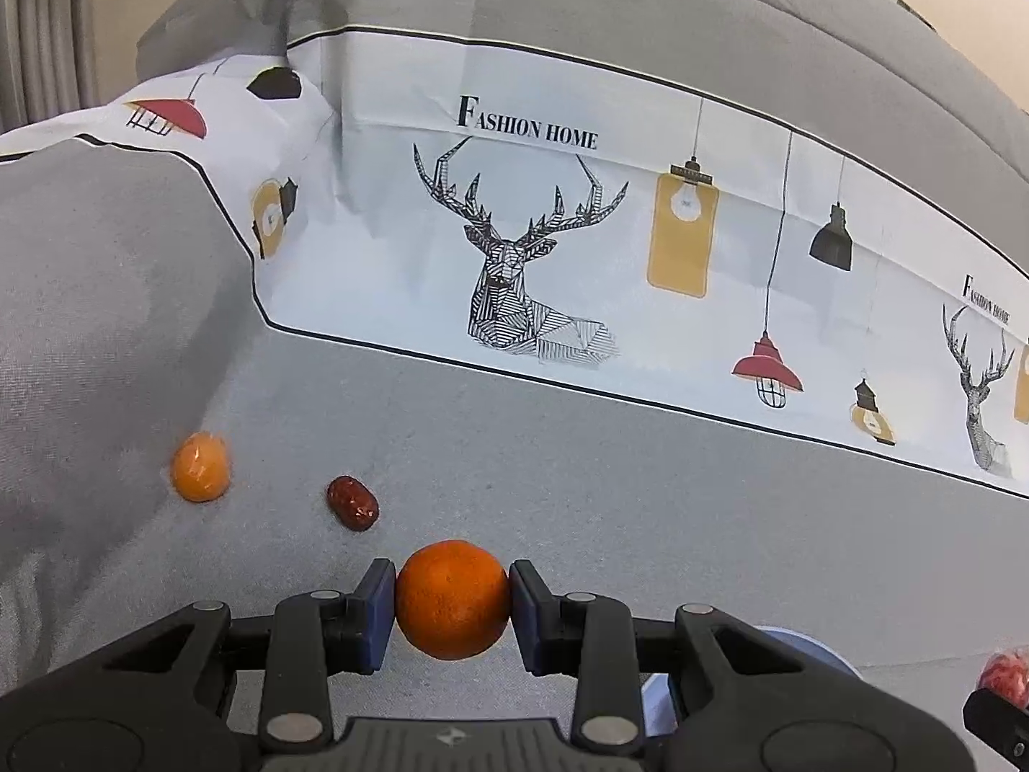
### To look directly at the dark red date, should a person facing the camera head-on turn right or left?
right

### If the arm on the image's right takes whichever of the two is further right, which does it take, the smaller orange fruit at (202, 466) or the orange tangerine at (452, 598)?
the orange tangerine

### If a cord tied at the lens exactly reached the dark red date, would it be too short for the orange tangerine at (452, 598)?
no

### From the camera's view, which side of the smaller orange fruit at (202, 466) faces away from the orange tangerine at (452, 598), right or left, so a sideways reach there won't hit the orange tangerine at (452, 598)?
left

### If the photo were mistakenly rotated 180 degrees and then flipped left-to-right, which side of centre would the dark red date be on, left or right?
left

